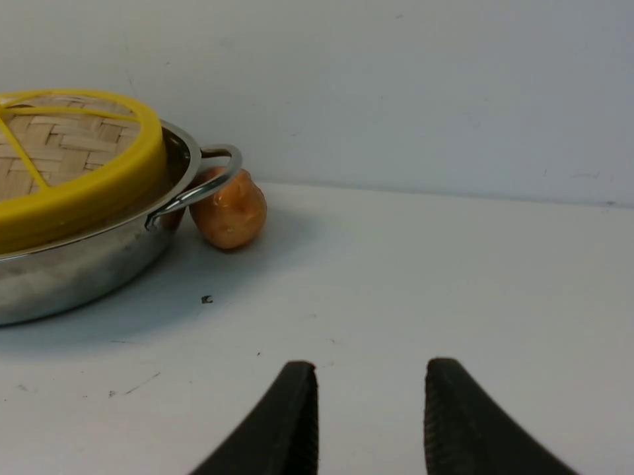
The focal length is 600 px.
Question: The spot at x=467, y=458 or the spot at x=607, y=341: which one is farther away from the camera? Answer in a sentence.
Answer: Between the spot at x=607, y=341 and the spot at x=467, y=458, the one that lies farther from the camera is the spot at x=607, y=341.

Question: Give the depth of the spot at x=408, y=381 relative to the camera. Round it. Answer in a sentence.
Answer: Relative to the camera, the spot at x=408, y=381 sits at a depth of 35 cm.

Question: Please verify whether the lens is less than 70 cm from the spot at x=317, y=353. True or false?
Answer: true

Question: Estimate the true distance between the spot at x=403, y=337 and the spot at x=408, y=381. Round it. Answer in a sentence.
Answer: distance from the spot at x=403, y=337 to the spot at x=408, y=381 is roughly 4 cm

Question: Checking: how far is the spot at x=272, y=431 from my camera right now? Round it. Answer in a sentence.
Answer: Measured from the camera, the spot at x=272, y=431 is 9 cm away.

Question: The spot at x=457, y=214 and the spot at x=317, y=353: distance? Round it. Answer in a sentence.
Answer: The Euclidean distance from the spot at x=457, y=214 to the spot at x=317, y=353 measures 22 cm.

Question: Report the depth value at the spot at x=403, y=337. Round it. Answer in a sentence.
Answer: The camera is separated from the spot at x=403, y=337 by 39 cm.

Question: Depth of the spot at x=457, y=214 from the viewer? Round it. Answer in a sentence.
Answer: From the viewpoint of this photo, the spot at x=457, y=214 is 53 cm away.

